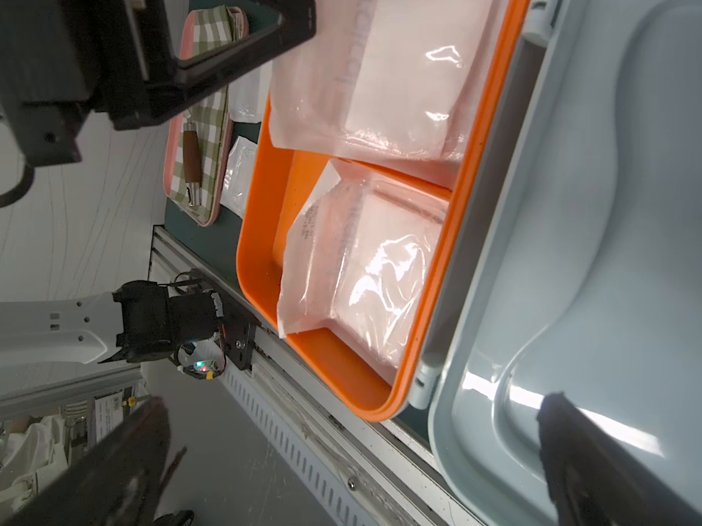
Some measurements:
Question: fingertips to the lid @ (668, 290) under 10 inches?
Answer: Yep

